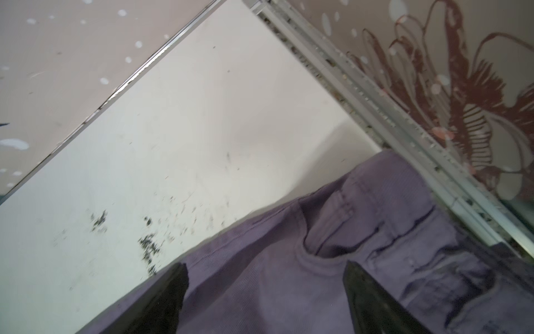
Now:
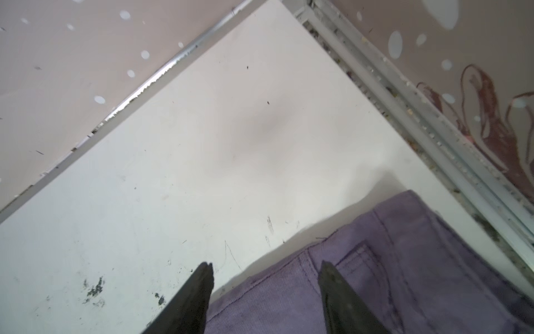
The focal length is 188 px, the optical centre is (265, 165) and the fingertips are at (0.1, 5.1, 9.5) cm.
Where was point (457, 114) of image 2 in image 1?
[372, 72]
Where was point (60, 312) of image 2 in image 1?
[73, 240]
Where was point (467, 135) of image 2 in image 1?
[383, 88]
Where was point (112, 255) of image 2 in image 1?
[113, 194]
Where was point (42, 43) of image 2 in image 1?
[63, 34]
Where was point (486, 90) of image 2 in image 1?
[377, 46]
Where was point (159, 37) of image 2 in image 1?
[149, 30]
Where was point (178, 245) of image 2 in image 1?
[162, 181]
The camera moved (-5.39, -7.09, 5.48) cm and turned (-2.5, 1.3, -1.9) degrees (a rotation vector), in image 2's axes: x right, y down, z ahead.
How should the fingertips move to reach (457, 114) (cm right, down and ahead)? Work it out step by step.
Match in image 1: (372, 72)
Lens distortion: small
With the camera's turn undone = (372, 72) rotated by (2.5, -1.3, 1.9) degrees = (372, 66)
Parallax in x = 372 - 457 = -85 px
Pixels from centre = 372 - 265 = 107 px
Depth = (focal length · move right - pixels from centre · move ahead) / parallax = (188 · (-5.39) - 107 · 5.48) / (-85) = (-1013.32 - 586.36) / (-85) = -1599.68 / (-85) = 18.8 cm
Right of the camera ≈ 19.3 cm
Down from the camera ≈ -4.7 cm
From the fingertips = (right, down, depth) - fingertips = (19.3, -4.7, 18.8) - (0.1, 5.1, 9.5) = (19.2, -9.8, 9.3) cm
Is that point where the fingertips would close? no
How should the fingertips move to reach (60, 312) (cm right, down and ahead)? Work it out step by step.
Match in image 1: (73, 240)
Lens distortion: small
With the camera's turn undone = (73, 240) rotated by (2.5, -1.3, 1.9) degrees = (65, 226)
Parallax in y = 226 - 312 = -86 px
Pixels from centre = 226 - 165 = 61 px
Depth = (focal length · move down - pixels from centre · move ahead) / parallax = (188 · (-7.09) - 61 · 5.48) / (-86) = (-1332.92 - 334.28) / (-86) = -1667.2 / (-86) = 19.4 cm
Right of the camera ≈ -21.2 cm
Down from the camera ≈ 14.3 cm
From the fingertips = (right, down, depth) - fingertips = (-21.2, 14.3, 19.4) - (0.1, 5.1, 9.5) = (-21.3, 9.2, 9.9) cm
Is that point where the fingertips would close? no
